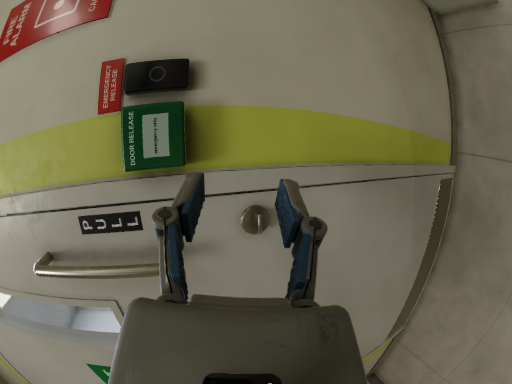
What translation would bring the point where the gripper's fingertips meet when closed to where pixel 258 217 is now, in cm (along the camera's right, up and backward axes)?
(1.4, -3.1, -15.2)

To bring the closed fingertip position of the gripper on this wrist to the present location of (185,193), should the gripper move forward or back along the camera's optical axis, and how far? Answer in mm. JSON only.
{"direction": "back", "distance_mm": 23}

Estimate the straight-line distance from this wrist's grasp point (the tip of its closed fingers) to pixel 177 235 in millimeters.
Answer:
53

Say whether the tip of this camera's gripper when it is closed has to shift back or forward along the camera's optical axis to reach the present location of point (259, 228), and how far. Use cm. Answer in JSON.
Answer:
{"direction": "forward", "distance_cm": 15.6}

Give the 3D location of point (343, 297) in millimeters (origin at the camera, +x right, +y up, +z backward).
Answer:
(231, -279, -447)

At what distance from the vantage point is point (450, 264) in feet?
2.01

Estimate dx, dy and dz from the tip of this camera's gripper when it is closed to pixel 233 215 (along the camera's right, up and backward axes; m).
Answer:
(-0.023, -0.030, -0.164)

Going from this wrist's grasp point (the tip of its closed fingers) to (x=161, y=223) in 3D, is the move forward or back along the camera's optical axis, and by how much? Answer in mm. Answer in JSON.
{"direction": "back", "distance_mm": 45}

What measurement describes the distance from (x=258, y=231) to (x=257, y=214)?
26 mm

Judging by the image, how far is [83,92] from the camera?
189 millimetres

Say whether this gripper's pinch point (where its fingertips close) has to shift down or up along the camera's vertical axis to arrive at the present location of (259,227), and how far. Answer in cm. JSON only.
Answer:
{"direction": "down", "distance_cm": 4.7}

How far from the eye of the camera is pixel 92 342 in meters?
0.26

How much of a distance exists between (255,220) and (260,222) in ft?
0.05

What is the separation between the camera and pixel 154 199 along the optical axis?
25.3cm

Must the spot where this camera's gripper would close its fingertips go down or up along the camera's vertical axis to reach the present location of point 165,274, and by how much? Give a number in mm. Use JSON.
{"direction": "down", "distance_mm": 30}

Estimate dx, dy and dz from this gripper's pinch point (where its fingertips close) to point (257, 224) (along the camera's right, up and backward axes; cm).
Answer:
(1.3, -4.3, -15.8)

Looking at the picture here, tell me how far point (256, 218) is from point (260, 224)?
0.01 m

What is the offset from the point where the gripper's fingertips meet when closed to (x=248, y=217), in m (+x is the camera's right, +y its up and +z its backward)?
(-0.001, -0.033, -0.166)

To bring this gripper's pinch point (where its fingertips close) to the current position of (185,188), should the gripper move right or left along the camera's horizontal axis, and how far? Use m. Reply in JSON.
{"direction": "left", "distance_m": 0.033}

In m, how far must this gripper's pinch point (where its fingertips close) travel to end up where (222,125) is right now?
0.17
